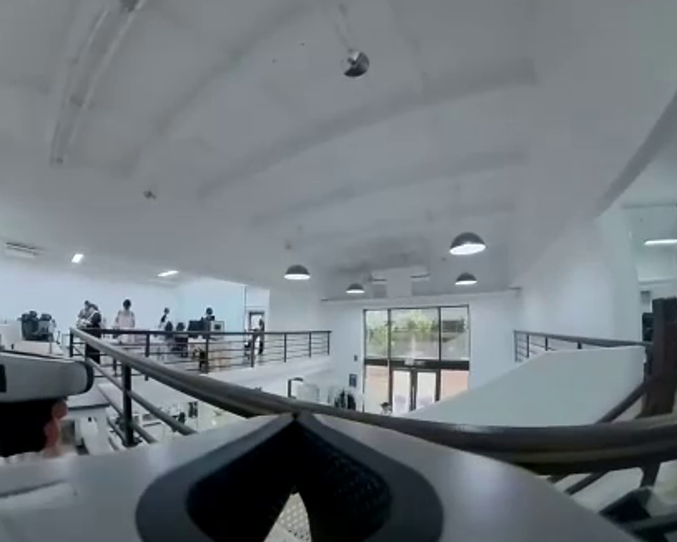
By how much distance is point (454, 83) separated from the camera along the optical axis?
235.2cm

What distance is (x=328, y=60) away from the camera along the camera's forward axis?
212.1cm

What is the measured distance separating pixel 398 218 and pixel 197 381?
508.8 cm

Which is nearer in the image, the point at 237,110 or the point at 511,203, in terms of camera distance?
the point at 237,110

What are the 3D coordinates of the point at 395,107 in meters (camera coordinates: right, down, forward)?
(0.716, -1.954, 2.742)

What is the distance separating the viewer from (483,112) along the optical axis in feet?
8.800

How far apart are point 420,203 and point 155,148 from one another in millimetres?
4553

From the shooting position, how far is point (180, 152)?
3.036 meters

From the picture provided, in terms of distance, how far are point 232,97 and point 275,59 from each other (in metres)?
0.696

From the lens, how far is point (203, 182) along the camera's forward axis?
3.840 meters

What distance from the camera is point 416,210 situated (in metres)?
4.927

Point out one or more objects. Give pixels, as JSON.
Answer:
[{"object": "container", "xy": [291, 527]}]

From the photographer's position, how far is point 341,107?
274.8 cm

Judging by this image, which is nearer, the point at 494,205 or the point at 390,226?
the point at 494,205

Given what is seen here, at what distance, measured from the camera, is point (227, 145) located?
10.311ft

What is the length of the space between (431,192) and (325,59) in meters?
2.946

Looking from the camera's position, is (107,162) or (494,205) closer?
(107,162)

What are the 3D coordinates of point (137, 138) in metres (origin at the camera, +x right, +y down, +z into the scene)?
(-2.640, -1.862, 2.538)
